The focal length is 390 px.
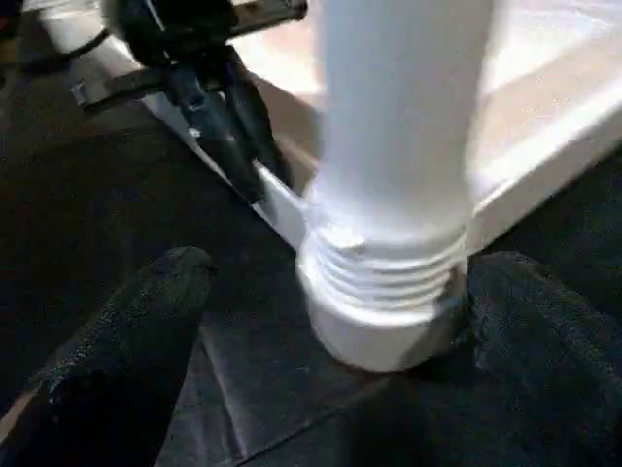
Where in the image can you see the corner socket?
(374, 327)

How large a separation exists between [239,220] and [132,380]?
186 millimetres

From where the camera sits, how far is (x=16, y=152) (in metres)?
0.329

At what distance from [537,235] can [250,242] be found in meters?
0.162

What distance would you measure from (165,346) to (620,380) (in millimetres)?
76

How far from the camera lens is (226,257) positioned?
0.733 feet

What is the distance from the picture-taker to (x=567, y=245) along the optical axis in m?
0.203

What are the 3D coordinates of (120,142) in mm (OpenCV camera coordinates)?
(-163, -82, 328)

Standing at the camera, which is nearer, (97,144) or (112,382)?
(112,382)

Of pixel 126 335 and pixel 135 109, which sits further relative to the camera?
pixel 135 109

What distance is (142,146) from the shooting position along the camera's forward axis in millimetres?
320

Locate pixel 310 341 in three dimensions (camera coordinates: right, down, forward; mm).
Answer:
(0, 50, 183)

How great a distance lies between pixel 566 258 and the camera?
0.198 m

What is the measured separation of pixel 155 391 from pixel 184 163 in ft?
0.834

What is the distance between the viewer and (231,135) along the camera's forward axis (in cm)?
20.5

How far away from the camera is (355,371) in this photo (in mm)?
173

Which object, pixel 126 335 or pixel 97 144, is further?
pixel 97 144

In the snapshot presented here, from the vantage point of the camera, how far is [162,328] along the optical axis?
0.071 m
